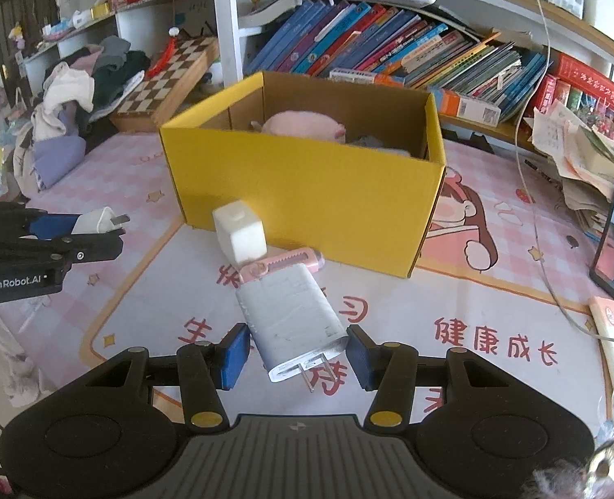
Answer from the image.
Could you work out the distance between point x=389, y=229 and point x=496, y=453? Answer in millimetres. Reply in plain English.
distance from point x=389, y=229 to point x=496, y=453 is roughly 203 mm

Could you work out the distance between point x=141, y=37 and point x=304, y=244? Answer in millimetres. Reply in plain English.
distance from point x=141, y=37 to point x=304, y=244 is roughly 898 mm

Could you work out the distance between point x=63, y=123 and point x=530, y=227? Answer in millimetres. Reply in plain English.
distance from point x=63, y=123 to point x=530, y=227 is roughly 840 mm

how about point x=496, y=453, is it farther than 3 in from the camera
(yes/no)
no

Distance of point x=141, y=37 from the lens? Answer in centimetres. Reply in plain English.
Point x=141, y=37 is at a depth of 65.9 cm.

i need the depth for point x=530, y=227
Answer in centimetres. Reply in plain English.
Point x=530, y=227 sits 32.6 cm from the camera.

